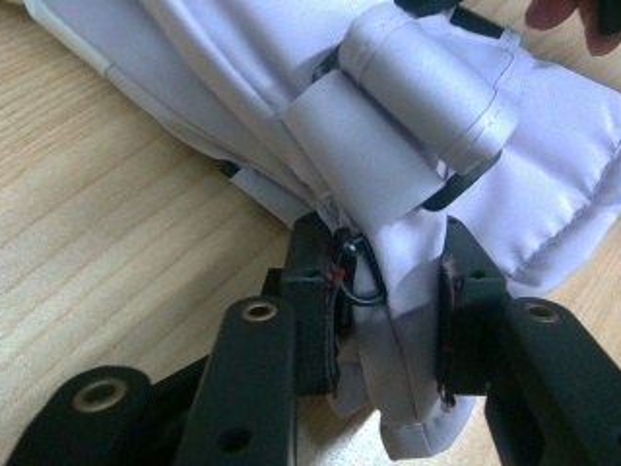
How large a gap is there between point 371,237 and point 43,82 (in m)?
0.107

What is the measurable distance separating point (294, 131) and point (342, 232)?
0.072ft

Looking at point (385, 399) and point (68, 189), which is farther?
point (68, 189)

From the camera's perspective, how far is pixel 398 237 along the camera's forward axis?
8.0 cm

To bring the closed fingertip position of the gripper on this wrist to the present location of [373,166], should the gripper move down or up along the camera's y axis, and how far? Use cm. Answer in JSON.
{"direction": "up", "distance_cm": 2.0}

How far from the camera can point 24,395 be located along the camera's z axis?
0.095 metres

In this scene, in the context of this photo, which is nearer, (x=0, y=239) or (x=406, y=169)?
(x=406, y=169)

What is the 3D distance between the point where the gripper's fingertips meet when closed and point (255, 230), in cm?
3.6

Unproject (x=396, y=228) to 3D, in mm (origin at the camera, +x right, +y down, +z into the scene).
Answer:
(17, -1, 80)

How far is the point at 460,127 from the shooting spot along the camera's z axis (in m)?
0.065

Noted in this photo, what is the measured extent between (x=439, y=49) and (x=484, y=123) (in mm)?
14

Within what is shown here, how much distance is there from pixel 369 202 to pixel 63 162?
88mm

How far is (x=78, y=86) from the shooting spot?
0.126 meters

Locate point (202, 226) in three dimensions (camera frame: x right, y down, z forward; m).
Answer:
(-0.030, -0.002, 0.121)

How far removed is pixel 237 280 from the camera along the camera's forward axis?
0.387 ft

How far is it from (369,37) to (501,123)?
0.025m

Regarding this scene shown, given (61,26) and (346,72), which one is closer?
(346,72)

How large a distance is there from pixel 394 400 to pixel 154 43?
0.303 ft

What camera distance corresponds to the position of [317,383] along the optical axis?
78 mm

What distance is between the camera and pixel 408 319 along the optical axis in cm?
8.2

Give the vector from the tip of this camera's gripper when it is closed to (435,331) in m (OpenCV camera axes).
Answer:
(0.008, 0.012, -0.030)

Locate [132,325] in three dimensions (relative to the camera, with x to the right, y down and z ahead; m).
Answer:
(-0.044, 0.023, 0.106)

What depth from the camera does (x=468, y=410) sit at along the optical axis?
0.293 feet

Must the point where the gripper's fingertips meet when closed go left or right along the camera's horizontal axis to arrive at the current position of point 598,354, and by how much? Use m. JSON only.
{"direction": "right", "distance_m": 0.025}

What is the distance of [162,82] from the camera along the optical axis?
9.6cm
